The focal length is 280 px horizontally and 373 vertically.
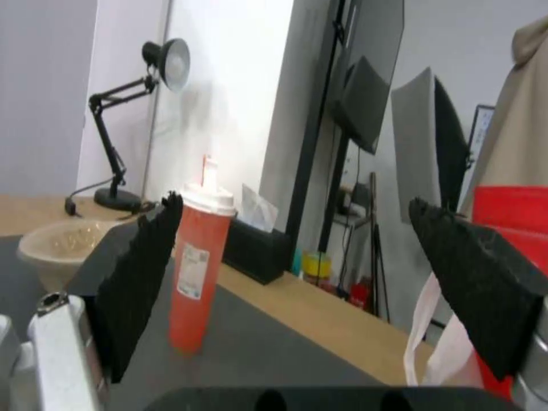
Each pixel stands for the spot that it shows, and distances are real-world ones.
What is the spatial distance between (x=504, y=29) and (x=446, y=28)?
44.9 centimetres

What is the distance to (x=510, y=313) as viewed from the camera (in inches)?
3.00

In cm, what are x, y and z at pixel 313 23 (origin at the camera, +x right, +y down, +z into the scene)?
(14.5, -50.1, 101.0)

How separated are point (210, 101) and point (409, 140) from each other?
1278 mm

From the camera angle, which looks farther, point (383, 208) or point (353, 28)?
point (383, 208)

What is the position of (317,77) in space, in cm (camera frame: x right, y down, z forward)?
(14.8, -33.2, 95.0)

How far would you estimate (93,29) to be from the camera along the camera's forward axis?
1.231 metres

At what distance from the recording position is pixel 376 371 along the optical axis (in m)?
0.549

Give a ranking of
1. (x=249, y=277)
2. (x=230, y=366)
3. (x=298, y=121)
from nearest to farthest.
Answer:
(x=230, y=366), (x=249, y=277), (x=298, y=121)

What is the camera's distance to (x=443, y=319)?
8.615 feet

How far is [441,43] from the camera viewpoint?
104.13 inches

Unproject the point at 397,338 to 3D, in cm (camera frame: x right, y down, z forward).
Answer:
(31.2, 25.2, 69.5)

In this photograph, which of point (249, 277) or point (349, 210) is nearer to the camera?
point (249, 277)

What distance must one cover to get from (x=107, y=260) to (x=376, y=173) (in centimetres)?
304.1

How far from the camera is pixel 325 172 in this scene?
1387mm

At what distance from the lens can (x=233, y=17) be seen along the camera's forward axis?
0.961m

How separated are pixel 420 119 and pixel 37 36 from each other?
5.950 feet

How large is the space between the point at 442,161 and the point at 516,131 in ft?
2.401

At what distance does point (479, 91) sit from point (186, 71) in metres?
2.727

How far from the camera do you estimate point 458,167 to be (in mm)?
1637

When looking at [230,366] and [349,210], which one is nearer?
[230,366]

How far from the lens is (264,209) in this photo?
2.515 ft

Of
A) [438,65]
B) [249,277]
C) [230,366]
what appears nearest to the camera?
[230,366]
